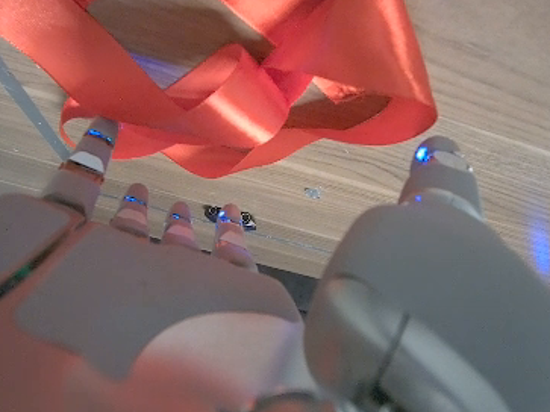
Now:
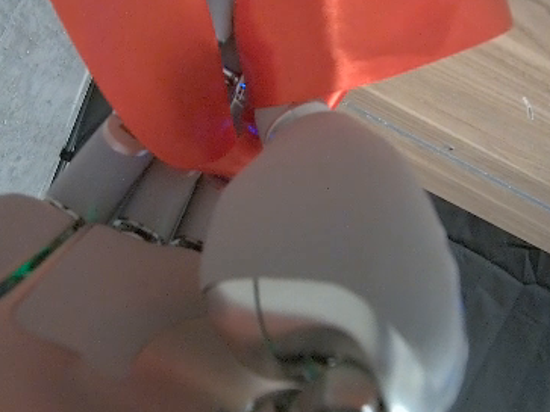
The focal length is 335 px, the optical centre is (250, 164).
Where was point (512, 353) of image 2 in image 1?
out of view
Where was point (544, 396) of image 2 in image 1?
out of view
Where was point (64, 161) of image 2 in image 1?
out of view
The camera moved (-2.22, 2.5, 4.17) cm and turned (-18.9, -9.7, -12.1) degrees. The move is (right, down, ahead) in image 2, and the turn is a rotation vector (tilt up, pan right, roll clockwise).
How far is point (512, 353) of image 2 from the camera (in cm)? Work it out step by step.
In image 1: out of view, so can't triangulate
Depth by eye ≈ 85.4 cm
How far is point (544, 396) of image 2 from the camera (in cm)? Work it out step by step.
In image 1: out of view, so can't triangulate
Depth by eye ≈ 85.6 cm
